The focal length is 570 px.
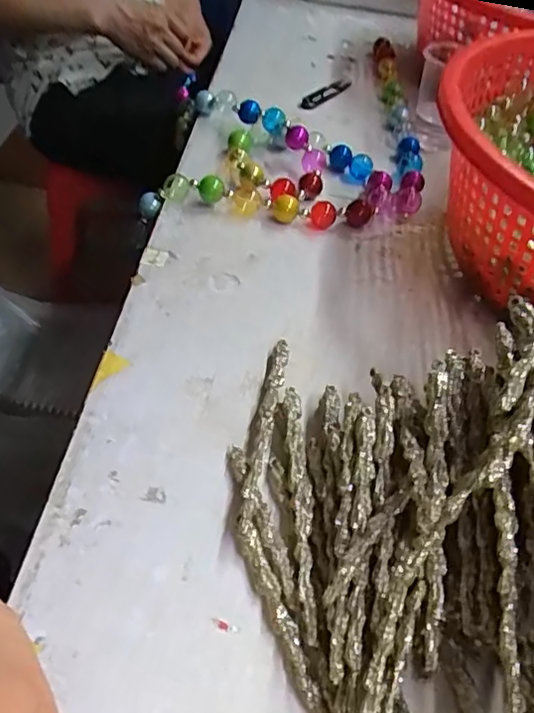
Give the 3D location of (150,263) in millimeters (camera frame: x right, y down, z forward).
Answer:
(-97, -77, 473)

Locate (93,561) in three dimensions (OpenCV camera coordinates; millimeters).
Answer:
(-95, 112, 311)

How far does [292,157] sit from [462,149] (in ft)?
0.704

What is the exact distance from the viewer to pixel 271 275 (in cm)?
47.5

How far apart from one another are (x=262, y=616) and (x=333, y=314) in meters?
0.236

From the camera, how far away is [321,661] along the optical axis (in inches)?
11.05

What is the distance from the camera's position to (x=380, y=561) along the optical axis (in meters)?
0.287

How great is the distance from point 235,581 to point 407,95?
0.612 m

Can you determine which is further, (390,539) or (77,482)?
(77,482)

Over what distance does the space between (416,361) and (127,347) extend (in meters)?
0.211

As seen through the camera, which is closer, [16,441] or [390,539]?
[390,539]

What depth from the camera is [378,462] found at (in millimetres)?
321

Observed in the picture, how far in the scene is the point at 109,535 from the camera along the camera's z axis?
32.1cm

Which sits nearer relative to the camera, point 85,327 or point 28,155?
point 85,327

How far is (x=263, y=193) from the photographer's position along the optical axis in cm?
52.6

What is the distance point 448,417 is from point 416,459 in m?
0.031

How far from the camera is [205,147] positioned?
593 millimetres

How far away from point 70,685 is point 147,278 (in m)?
0.288

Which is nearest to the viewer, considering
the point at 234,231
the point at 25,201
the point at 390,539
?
the point at 390,539

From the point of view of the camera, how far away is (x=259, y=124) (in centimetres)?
59.0

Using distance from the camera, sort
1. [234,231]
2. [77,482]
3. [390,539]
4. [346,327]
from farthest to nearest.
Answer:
[234,231], [346,327], [77,482], [390,539]

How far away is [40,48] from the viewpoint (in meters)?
0.889

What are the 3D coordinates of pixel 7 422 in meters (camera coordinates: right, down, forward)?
(-0.392, 0.100, 0.856)
